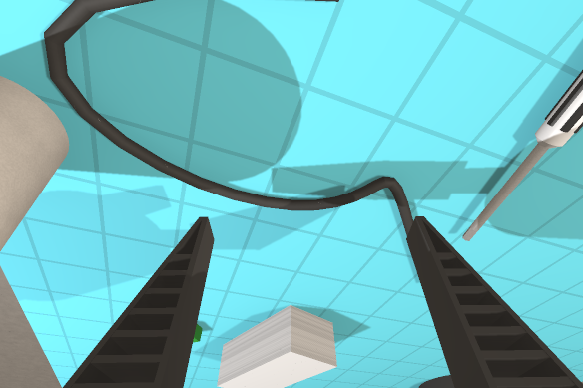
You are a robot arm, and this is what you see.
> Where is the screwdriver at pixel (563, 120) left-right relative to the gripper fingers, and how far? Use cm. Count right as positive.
+10.9
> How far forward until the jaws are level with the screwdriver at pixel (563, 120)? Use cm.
2.5
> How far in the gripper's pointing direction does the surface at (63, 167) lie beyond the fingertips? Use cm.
3.5
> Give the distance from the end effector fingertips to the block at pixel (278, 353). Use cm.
14.8
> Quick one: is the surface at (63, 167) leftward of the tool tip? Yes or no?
Yes
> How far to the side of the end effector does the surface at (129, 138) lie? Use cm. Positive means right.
-8.6
